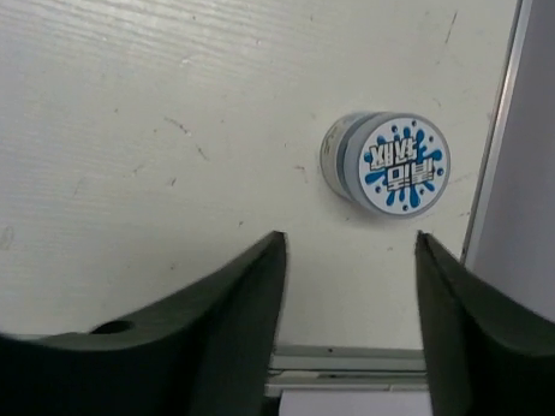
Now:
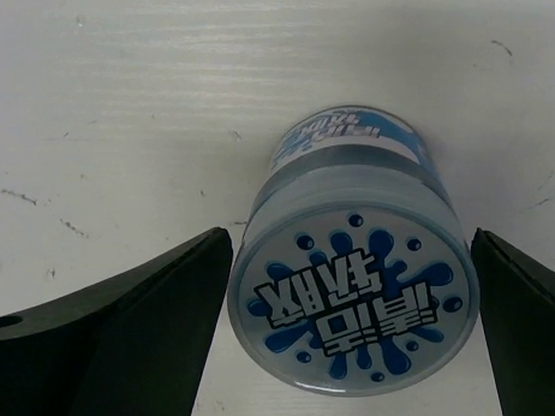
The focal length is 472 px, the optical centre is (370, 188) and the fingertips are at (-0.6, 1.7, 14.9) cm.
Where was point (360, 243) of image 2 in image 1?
[413, 134]
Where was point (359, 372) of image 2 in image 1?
[398, 203]
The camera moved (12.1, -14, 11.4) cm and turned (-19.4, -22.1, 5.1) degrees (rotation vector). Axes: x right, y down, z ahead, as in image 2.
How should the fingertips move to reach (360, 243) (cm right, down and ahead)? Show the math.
Same point in image 1: (413, 134)
Lens distortion: small
Corrected for the turn = (413, 134) rotated by (19.4, 22.1, -5.1) degrees = (618, -77)
Disparity in y = -77 − 243 = -320 px
Pixels from centre = -77 − 188 = -265 px
Depth = (focal length × move down − pixels from centre × move ahead) ÷ disparity = (472 × (-14) − (-265) × 11.4) ÷ (-320) = (-6608 − (-3021)) ÷ (-320) = -3587 ÷ (-320) = 11.2 cm
Right of the camera = (x − centre x) × depth ÷ focal length = (360 − 370) × 11.2 ÷ 472 = -0.2 cm
Down from the camera = (y − centre y) × depth ÷ focal length = (243 − 188) × 11.2 ÷ 472 = 1.3 cm
Offset = (right, down, depth) − fingertips = (-0.2, 1.3, 11.2) − (-0.6, 1.7, 14.9) = (0.4, -0.4, -3.7) cm
Between the fingers? no
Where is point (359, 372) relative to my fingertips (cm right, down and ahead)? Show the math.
Same point in image 1: (398, 203)
Lens distortion: small
Corrected for the turn = (398, 203) rotated by (19.4, 22.1, -5.1) degrees = (597, 17)
Disparity in y = 17 − 372 = -355 px
Pixels from centre = 17 − 188 = -171 px
Depth = (focal length × move down − pixels from centre × move ahead) ÷ disparity = (472 × (-14) − (-171) × 11.4) ÷ (-355) = (-6608 − (-1949.4)) ÷ (-355) = -4658.6 ÷ (-355) = 13.1 cm
Right of the camera = (x − centre x) × depth ÷ focal length = (359 − 370) × 13.1 ÷ 472 = -0.3 cm
Down from the camera = (y − centre y) × depth ÷ focal length = (372 − 188) × 13.1 ÷ 472 = 5.1 cm
Offset = (right, down, depth) − fingertips = (-0.3, 5.1, 13.1) − (-0.6, 1.7, 14.9) = (0.3, 3.4, -1.8) cm
Between the fingers? maybe
